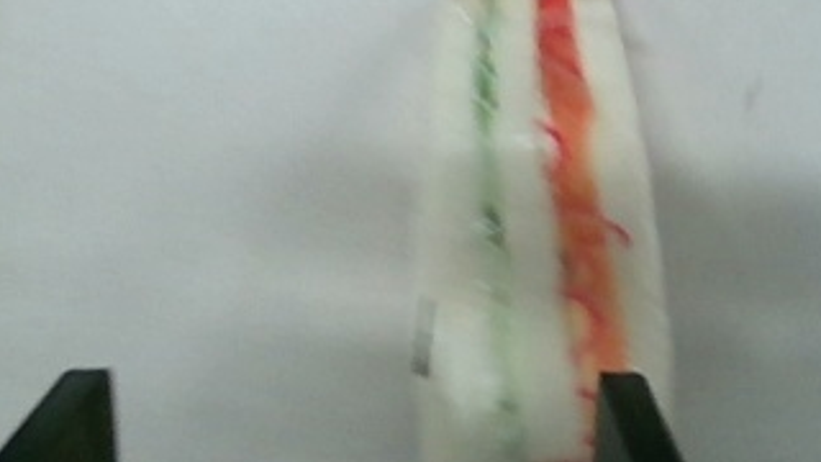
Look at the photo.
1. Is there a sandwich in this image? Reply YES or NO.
YES
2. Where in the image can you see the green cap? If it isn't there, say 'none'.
none
